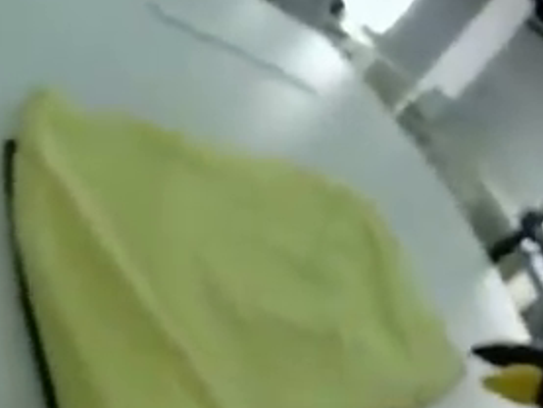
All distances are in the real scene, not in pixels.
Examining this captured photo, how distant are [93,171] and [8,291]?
84mm

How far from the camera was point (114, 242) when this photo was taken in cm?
18.1

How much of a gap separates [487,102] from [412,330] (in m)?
4.898

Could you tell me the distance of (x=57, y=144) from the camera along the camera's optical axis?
0.198 meters

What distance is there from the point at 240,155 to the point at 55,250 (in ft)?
0.645

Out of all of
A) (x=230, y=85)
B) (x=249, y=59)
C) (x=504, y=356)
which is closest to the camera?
(x=504, y=356)

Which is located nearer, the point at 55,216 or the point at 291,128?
the point at 55,216

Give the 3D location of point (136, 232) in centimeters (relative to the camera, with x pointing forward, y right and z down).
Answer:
(19.5, -6.6, 1.3)

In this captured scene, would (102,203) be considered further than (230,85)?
No

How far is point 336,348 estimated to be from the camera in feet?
0.805

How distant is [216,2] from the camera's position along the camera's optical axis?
2.383ft

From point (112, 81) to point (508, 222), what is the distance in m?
2.333

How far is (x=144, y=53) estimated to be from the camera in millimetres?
371

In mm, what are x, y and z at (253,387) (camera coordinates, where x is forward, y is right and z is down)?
(182, -6, 85)

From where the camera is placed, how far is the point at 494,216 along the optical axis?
2169 millimetres

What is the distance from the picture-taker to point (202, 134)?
0.328 m

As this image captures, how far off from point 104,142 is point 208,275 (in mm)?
99

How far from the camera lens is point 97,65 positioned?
0.301 m

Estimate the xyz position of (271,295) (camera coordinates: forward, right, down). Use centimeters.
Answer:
(23.8, 0.1, 5.2)

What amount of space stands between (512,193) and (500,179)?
20.6 centimetres

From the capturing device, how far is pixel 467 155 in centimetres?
445.7

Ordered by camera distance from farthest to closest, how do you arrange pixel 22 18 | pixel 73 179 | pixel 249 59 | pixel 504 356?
pixel 249 59
pixel 504 356
pixel 22 18
pixel 73 179

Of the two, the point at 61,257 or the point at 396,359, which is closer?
the point at 61,257
